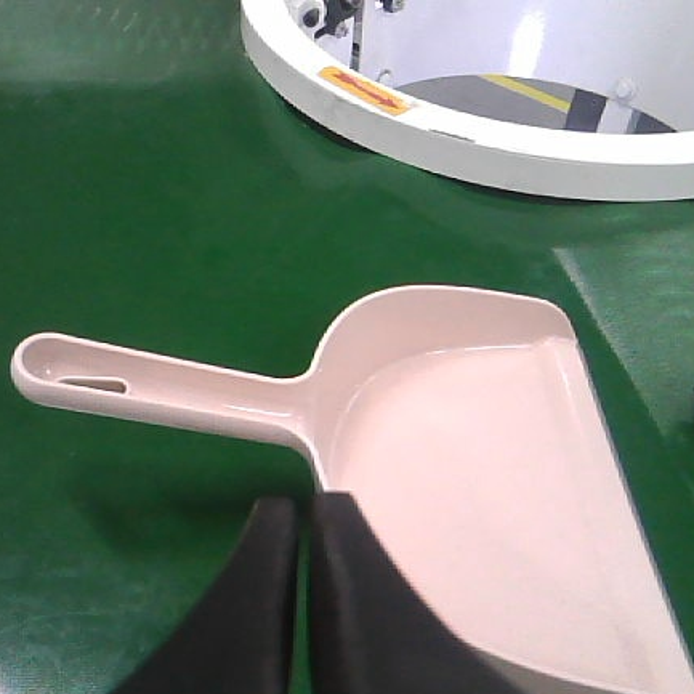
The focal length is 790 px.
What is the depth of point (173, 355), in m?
0.457
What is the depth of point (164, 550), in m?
0.367
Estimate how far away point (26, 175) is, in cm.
57.6
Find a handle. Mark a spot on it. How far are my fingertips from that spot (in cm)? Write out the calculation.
Where the fingertips would meet: pixel (304, 546), depth ~ 12.0 cm
Handle: pixel (58, 369), depth ~ 32.4 cm
Forward = object depth - fingertip depth = 32.4 - 12.0 = 20.4 cm
Right of the fingertips ~ -10.0 cm
Down from the fingertips ~ -2.1 cm
Total distance = sqrt(forward**2 + right**2 + down**2) = sqrt(20.4**2 + (-10.0)**2 + (-2.1)**2) = 22.8 cm
